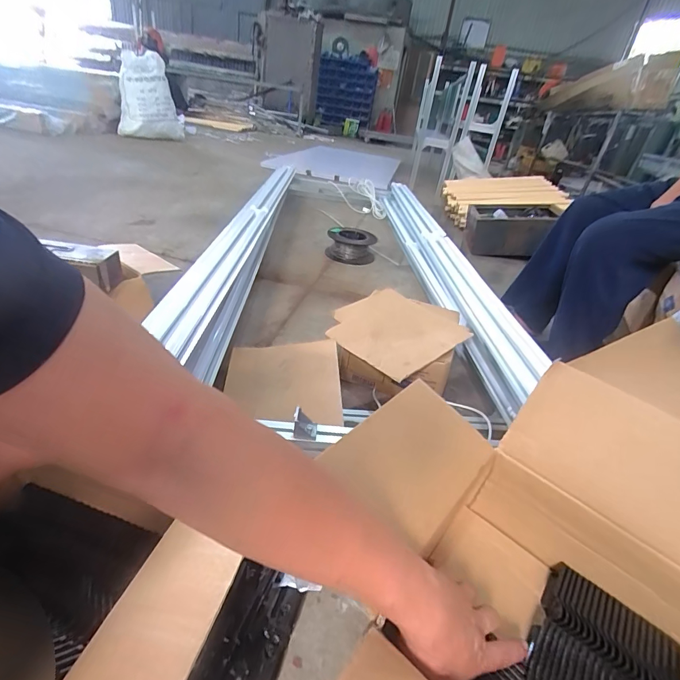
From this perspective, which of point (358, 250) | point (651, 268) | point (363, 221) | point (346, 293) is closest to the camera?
point (651, 268)

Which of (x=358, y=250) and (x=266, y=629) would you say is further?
(x=358, y=250)

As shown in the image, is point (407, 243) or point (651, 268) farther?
point (407, 243)

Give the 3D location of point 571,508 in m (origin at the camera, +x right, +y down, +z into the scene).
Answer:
(0.281, 0.205, 0.472)

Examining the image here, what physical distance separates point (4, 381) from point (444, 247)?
157.7cm

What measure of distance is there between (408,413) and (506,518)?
217 millimetres

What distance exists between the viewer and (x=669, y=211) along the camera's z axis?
84.4cm

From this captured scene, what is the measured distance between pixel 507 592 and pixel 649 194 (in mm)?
1084

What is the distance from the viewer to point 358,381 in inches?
39.62

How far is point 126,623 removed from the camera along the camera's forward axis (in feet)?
1.328

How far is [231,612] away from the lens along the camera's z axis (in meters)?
0.492

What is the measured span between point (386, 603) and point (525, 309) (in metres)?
1.390

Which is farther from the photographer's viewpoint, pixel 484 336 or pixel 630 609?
pixel 484 336

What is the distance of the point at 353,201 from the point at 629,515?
2.660 metres

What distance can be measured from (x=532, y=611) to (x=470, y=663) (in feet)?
0.603

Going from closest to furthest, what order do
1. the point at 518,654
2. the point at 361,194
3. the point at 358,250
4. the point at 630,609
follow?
the point at 518,654 < the point at 630,609 < the point at 358,250 < the point at 361,194

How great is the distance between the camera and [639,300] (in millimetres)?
1170

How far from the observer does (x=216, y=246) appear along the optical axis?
169.4 cm

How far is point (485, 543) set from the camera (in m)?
0.527

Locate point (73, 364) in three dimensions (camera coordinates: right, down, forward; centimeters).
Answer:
(-14.0, 1.3, 20.4)

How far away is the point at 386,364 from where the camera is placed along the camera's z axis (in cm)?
88.4

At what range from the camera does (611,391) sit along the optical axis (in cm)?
45.1

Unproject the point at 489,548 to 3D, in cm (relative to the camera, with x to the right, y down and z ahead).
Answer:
(20.2, 28.1, 52.3)
